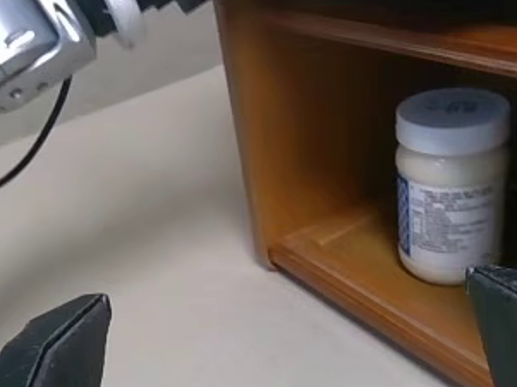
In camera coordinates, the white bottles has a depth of 33.0 centimetres.
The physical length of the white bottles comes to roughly 10.2 centimetres.
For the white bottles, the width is 5.1 centimetres.
